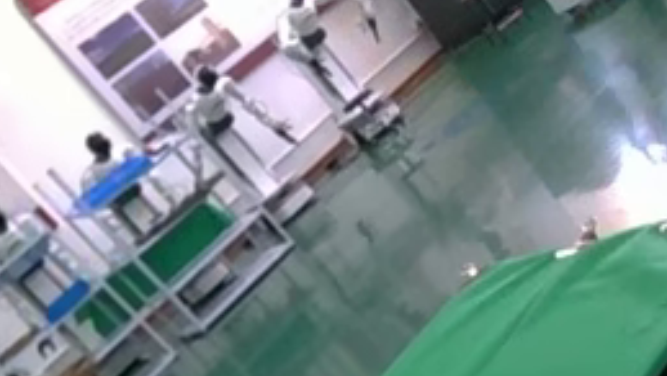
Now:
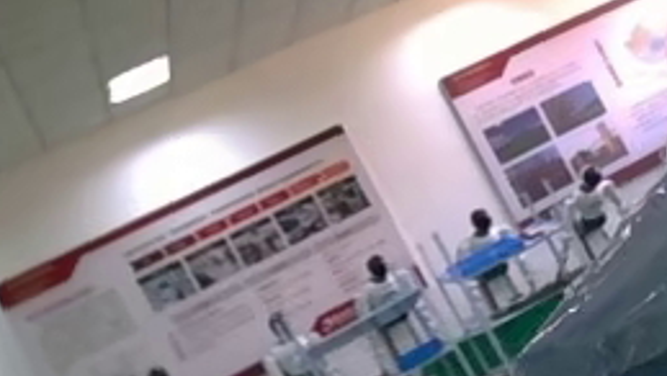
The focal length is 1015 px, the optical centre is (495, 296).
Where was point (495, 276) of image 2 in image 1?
[129, 200]
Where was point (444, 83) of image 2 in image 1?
[20, 1]
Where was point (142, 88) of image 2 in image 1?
out of view
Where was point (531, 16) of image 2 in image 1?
out of view
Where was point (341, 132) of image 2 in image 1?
out of view
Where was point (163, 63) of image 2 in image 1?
out of view
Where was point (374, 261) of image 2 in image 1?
out of view
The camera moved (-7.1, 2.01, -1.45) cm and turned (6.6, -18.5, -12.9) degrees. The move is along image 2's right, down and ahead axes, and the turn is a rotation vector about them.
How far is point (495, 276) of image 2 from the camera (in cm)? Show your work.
Match in image 1: (129, 200)
Lens distortion: small
Corrected for the turn = (129, 200) rotated by (-6.6, 18.5, 12.9) degrees = (486, 281)
Disparity in x = 486 - 495 = -9 px, too small to triangulate
Depth ≈ 727.7 cm
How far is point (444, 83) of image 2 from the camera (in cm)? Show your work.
Match in image 1: (20, 1)
Lens distortion: small
Corrected for the turn = (20, 1) rotated by (-6.6, 18.5, 12.9) degrees = (439, 89)
Disparity in y = 89 - 83 = 6 px, too small to triangulate
Depth ≈ 816.2 cm
